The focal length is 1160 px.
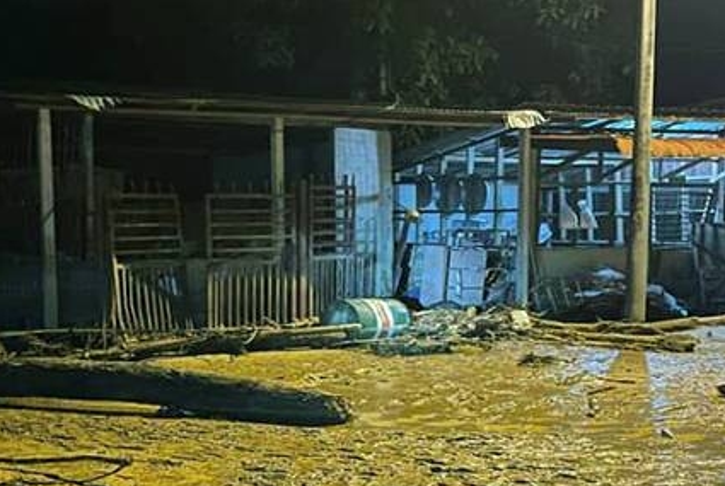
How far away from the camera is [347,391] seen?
505 inches

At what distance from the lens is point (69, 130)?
733 inches

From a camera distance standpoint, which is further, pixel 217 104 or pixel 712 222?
pixel 712 222

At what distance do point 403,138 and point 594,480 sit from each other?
15082 millimetres

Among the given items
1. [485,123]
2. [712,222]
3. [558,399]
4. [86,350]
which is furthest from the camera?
[712,222]

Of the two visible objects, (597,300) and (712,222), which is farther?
(712,222)

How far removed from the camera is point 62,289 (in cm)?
1630

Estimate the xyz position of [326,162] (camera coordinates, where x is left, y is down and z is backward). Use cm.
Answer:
(63, -138, -2045)

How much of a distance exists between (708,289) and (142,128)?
11.4 meters

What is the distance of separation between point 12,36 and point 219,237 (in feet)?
23.9

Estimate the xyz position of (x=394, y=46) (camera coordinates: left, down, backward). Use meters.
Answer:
(-0.62, -3.80, -23.11)

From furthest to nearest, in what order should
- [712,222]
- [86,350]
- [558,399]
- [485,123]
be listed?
[712,222]
[485,123]
[86,350]
[558,399]

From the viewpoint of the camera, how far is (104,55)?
74.4 feet

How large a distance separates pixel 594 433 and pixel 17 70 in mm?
15026

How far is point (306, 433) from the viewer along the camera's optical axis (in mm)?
10268

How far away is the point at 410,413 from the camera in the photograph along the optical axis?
37.4ft

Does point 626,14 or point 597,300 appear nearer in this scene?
point 597,300

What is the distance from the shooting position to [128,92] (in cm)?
1708

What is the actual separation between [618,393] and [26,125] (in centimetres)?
1114

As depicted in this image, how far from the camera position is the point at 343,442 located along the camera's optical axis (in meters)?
9.81

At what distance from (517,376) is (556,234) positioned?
31.3 feet

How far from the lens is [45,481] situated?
825cm

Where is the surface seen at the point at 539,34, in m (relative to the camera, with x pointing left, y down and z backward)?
(-3.90, -4.56, -26.25)
